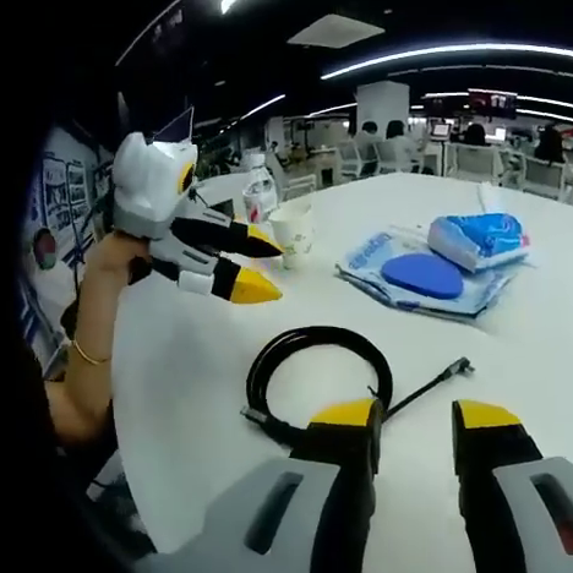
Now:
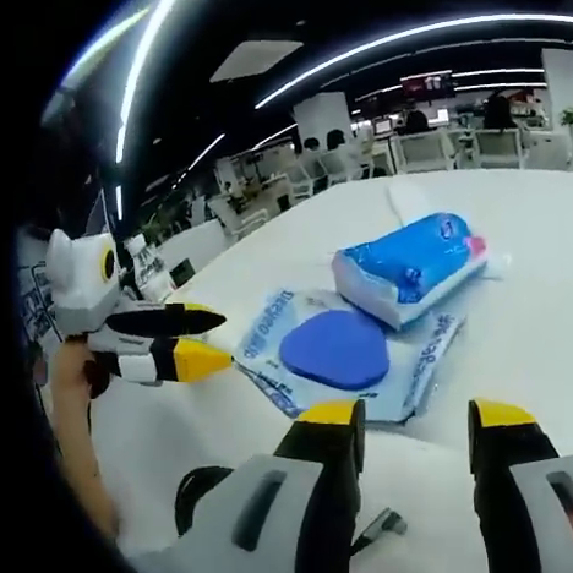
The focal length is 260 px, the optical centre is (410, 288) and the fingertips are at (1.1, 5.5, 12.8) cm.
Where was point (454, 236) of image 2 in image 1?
[512, 231]
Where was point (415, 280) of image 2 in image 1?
[491, 245]
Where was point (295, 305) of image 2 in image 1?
[392, 245]
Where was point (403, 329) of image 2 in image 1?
[475, 273]
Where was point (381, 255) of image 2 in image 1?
[471, 225]
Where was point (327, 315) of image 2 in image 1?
[419, 255]
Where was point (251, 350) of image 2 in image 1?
[354, 264]
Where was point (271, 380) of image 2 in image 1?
[374, 283]
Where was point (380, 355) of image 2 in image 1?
[457, 283]
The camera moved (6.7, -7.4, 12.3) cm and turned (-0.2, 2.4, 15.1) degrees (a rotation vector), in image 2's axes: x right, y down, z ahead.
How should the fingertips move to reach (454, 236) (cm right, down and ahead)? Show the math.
Same point in image 1: (512, 231)
Lens distortion: too large to triangulate
Depth by eye ≈ 25.1 cm
Right of the camera ≈ 4.4 cm
Down from the camera ≈ -5.1 cm
From the fingertips = (right, down, depth) - fingertips = (4.4, -5.1, 25.1) - (1.1, 5.5, 12.8) = (3.3, -10.6, 12.3) cm
If I closed now, would that point be between the fingertips? no
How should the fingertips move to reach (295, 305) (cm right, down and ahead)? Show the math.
Same point in image 1: (392, 245)
Lens distortion: too large to triangulate
Depth by eye ≈ 27.4 cm
Right of the camera ≈ -13.0 cm
Down from the camera ≈ 1.9 cm
From the fingertips = (right, down, depth) - fingertips = (-13.0, 1.9, 27.4) - (1.1, 5.5, 12.8) = (-14.1, -3.6, 14.6) cm
If I closed now, would that point be between the fingertips? no
